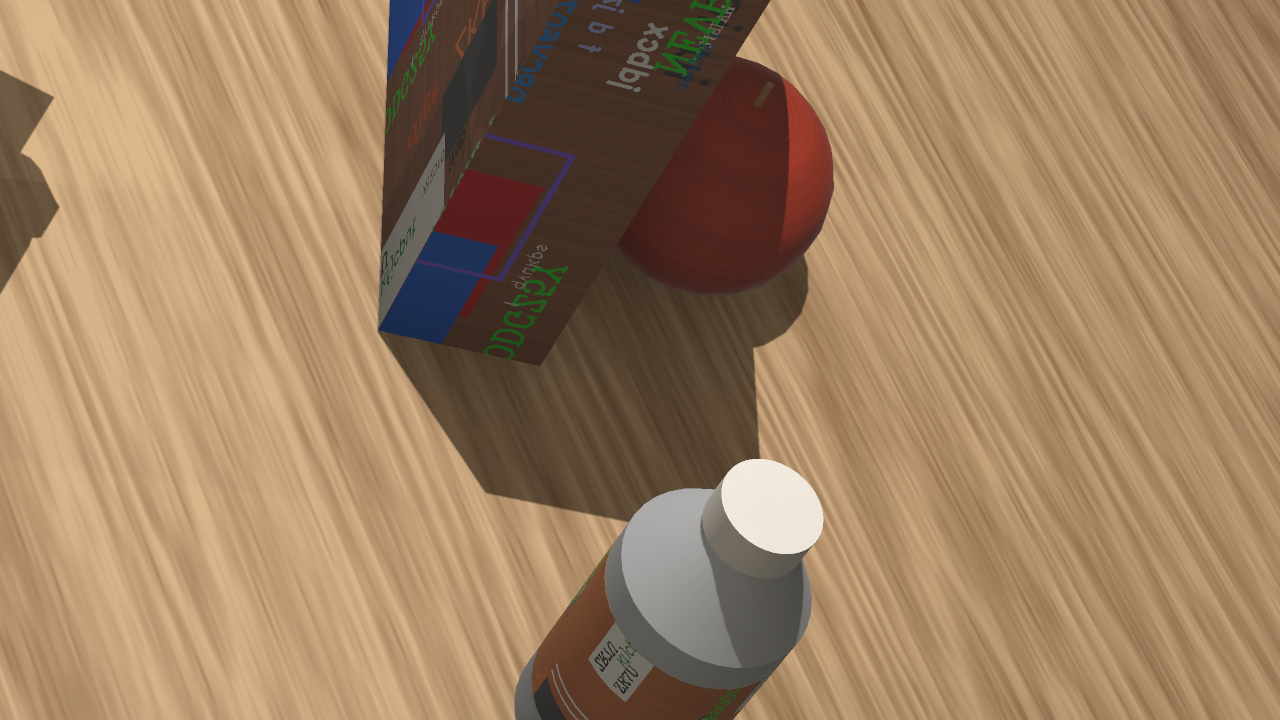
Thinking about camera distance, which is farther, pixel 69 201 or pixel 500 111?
pixel 69 201

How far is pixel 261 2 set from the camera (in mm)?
1003

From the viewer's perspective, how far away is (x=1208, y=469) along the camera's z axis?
3.441 ft

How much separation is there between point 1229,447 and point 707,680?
0.315 metres

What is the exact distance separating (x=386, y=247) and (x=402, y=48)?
0.078 m

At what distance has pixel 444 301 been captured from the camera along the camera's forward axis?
0.929 metres

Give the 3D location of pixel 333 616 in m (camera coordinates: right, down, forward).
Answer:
(-0.090, 0.075, 0.874)

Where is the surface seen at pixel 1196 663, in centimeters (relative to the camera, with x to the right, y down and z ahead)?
(18.6, 10.1, 99.4)

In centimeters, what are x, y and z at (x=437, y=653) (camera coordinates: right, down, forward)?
(-6.0, 8.7, 88.0)

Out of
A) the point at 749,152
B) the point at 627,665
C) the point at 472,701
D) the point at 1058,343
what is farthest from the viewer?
the point at 1058,343

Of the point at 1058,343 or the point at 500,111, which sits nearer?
the point at 500,111

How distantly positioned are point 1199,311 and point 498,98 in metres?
0.344

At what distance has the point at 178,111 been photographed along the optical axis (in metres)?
0.961

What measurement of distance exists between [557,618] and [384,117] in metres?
0.193

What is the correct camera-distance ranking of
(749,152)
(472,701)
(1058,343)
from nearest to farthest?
(472,701), (749,152), (1058,343)

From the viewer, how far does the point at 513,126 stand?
2.833ft

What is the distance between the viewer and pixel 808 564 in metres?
0.954

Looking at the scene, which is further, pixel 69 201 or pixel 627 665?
pixel 69 201

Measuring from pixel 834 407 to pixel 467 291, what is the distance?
0.144 meters

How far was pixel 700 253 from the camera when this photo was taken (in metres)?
0.955

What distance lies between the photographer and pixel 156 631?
2.782 ft

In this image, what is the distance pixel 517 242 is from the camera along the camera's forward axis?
906 mm

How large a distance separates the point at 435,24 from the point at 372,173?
5.7cm
